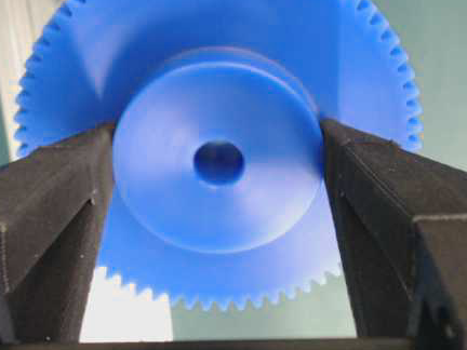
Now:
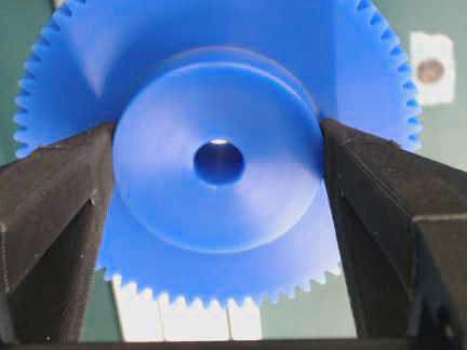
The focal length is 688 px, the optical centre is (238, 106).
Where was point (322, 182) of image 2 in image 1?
moved
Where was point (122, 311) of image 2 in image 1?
hidden
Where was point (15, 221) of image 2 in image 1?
on the gripper
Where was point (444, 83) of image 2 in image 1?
hidden
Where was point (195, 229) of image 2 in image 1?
moved
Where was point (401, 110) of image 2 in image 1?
moved
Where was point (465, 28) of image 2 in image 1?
hidden
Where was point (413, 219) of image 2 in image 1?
on the gripper
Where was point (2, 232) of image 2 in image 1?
on the gripper
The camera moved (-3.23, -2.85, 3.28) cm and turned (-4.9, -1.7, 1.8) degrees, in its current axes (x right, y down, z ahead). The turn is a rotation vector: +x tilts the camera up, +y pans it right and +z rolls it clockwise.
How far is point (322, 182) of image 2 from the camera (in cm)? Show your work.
In image 1: it moved, so can't triangulate
Estimated depth ≈ 16.3 cm
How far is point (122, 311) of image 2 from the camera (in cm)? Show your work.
In image 1: hidden, so can't triangulate
Estimated depth ≈ 29.8 cm
